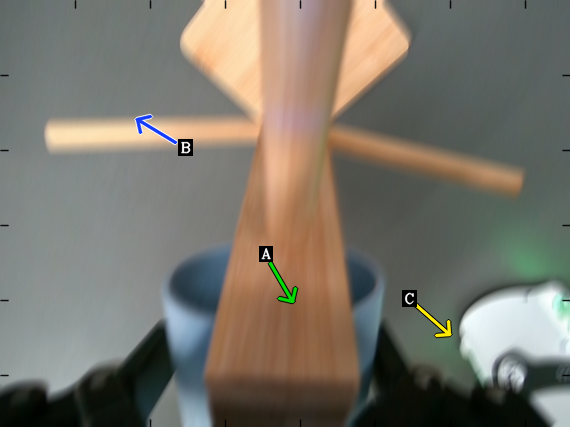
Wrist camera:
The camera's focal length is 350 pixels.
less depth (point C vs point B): point B
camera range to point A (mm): 89
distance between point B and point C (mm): 584
